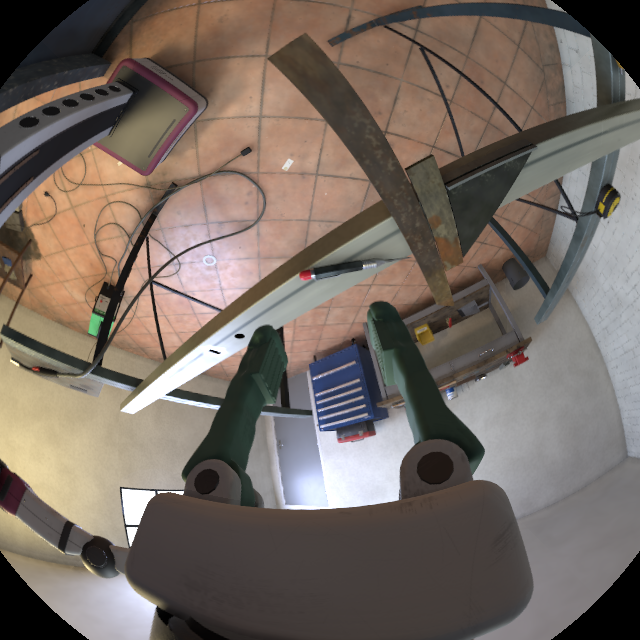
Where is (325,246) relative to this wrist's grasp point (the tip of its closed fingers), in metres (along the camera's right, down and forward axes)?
(0.004, -0.099, 0.144)

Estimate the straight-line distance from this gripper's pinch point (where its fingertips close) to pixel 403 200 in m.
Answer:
0.17

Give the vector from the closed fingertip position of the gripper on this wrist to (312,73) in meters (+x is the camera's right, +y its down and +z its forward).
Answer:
(-0.008, -0.183, -0.033)

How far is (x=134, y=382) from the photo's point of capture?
66.2 cm

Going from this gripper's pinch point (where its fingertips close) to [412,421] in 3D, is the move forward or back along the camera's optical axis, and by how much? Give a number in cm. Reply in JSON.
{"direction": "back", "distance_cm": 6.4}

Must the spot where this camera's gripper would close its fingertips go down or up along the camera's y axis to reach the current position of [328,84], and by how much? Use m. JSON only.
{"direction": "up", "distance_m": 0.179}

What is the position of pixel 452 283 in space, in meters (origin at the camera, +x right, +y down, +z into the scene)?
(1.340, -0.369, 2.132)

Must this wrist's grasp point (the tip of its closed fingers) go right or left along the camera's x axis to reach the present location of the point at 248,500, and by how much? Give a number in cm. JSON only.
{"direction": "left", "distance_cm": 2.6}

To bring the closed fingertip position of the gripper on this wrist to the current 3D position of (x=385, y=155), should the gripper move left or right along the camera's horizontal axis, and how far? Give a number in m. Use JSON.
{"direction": "right", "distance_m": 0.054}

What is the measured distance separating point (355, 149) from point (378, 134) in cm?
2.4

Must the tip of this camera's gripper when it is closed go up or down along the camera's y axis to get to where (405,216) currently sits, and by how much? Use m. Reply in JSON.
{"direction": "up", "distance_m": 0.122}

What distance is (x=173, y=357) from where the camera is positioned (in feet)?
1.54

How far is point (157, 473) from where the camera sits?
6.051ft

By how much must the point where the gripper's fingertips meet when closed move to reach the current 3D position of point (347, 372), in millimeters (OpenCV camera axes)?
(299, 566, 2420)

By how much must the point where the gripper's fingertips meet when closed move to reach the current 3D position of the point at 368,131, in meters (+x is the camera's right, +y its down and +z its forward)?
(0.036, -0.163, 0.013)

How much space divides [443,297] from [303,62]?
397mm

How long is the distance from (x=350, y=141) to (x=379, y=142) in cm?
2.5

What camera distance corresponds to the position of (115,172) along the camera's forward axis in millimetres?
740

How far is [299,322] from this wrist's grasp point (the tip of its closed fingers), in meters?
2.17

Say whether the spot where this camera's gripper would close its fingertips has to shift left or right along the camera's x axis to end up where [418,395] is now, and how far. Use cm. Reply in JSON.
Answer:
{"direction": "right", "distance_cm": 2.9}
